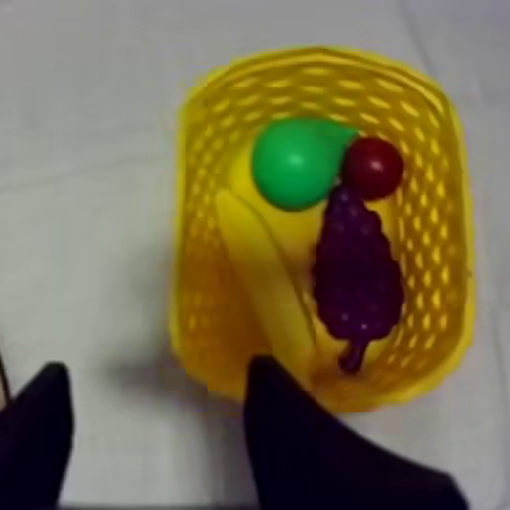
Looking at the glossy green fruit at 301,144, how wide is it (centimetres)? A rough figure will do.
6 centimetres
